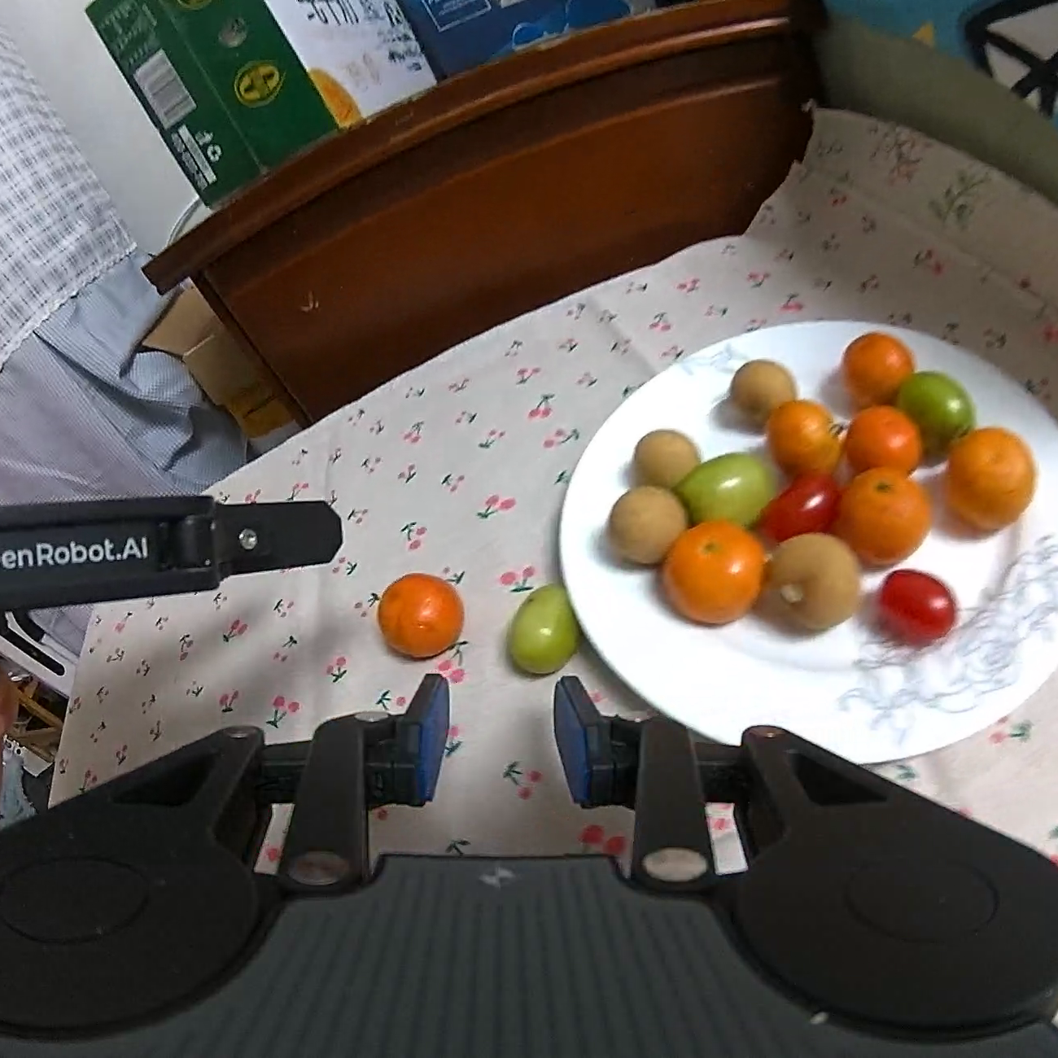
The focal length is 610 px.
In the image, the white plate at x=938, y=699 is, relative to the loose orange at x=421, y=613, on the right.
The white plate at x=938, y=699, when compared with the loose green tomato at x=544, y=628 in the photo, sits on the right.
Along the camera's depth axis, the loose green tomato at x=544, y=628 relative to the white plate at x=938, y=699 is farther.
